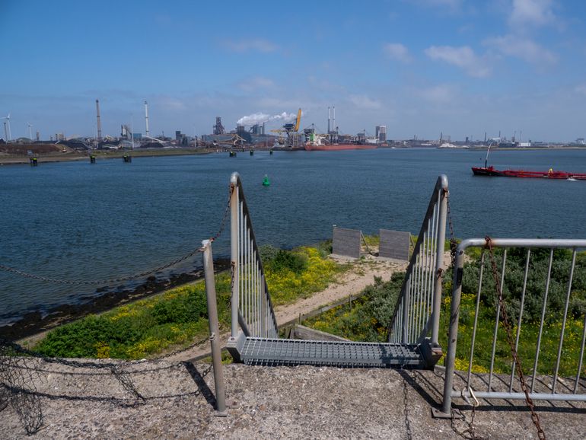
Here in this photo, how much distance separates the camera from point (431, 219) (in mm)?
4336

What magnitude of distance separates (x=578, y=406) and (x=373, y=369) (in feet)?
5.91

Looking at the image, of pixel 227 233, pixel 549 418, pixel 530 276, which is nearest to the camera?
pixel 549 418

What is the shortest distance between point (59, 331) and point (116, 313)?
4931 millimetres

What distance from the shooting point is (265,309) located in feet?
20.5

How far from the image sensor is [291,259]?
1720 centimetres

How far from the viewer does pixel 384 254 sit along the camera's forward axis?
742 inches

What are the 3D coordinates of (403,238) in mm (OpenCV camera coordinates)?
(4721, 795, 18359)

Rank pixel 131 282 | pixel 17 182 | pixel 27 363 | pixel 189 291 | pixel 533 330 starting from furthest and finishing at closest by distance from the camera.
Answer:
pixel 17 182, pixel 131 282, pixel 189 291, pixel 533 330, pixel 27 363

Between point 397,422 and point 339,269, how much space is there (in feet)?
45.5

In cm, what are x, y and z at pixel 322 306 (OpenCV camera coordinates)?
(87, 257, 1279)

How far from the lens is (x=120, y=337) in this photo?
1026 cm

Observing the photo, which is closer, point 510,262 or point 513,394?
point 513,394

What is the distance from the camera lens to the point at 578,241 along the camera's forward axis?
337cm

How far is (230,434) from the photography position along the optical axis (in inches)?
138

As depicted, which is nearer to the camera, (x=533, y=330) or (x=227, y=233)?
(x=533, y=330)

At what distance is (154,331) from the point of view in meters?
11.3

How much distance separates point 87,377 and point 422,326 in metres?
3.84

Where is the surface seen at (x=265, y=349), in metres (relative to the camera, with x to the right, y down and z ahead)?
(-0.29, 1.42, 4.70)

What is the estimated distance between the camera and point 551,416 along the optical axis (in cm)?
368

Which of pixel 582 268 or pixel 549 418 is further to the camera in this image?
pixel 582 268

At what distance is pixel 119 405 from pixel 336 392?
201 cm

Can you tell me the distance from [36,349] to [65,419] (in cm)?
666
